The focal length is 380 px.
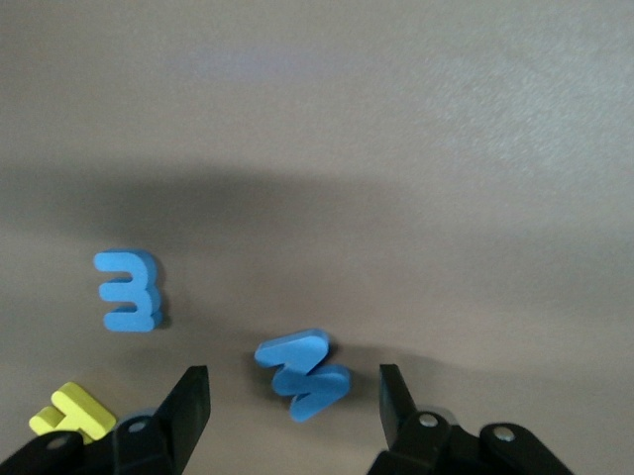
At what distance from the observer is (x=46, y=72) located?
0.157 m

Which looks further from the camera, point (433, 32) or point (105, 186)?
point (105, 186)

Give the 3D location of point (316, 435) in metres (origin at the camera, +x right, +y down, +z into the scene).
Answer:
(-0.001, 0.091, 0.177)

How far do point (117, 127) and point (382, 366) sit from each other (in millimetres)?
145

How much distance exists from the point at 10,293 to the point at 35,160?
0.066 meters

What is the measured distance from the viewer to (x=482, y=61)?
0.451 ft

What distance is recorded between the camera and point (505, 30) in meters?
0.135

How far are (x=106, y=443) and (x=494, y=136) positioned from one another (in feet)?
0.534

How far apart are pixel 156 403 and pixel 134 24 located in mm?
167

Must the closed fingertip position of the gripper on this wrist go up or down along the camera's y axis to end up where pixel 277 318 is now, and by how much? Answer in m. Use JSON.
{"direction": "up", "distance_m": 0.025}

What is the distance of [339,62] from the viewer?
0.469 feet

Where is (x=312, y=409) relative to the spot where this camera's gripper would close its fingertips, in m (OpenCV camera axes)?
(0.008, 0.014, 0.002)

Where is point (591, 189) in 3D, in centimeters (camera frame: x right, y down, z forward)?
(10.2, -1.9, 14.2)

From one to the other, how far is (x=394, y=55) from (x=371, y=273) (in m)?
0.084

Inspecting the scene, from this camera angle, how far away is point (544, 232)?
147mm

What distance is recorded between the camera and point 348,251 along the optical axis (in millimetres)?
157

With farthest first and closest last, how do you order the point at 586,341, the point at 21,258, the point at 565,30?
the point at 21,258, the point at 586,341, the point at 565,30

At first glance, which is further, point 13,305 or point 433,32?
point 13,305

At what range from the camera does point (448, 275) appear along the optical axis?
154mm

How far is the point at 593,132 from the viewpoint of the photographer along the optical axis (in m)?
0.138

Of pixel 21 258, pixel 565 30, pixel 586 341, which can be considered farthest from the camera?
pixel 21 258

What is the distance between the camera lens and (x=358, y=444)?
17.5 centimetres

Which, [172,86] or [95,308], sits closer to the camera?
[172,86]

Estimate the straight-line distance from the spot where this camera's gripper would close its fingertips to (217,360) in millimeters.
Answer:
38

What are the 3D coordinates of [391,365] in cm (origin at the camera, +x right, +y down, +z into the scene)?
(2.8, 4.9, 14.7)

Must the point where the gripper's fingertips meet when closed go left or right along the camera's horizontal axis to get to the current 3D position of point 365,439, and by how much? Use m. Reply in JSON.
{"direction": "right", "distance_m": 0.032}

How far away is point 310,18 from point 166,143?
75 millimetres
